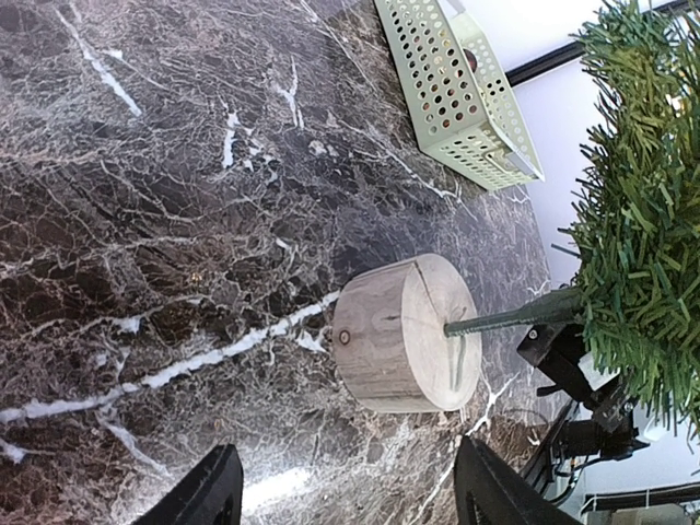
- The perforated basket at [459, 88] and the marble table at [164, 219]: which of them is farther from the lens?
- the perforated basket
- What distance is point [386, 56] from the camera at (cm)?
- 38.1 centimeters
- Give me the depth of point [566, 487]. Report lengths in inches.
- 18.2 inches
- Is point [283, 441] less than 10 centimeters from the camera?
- no
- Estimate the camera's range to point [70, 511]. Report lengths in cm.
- 9.2 centimeters
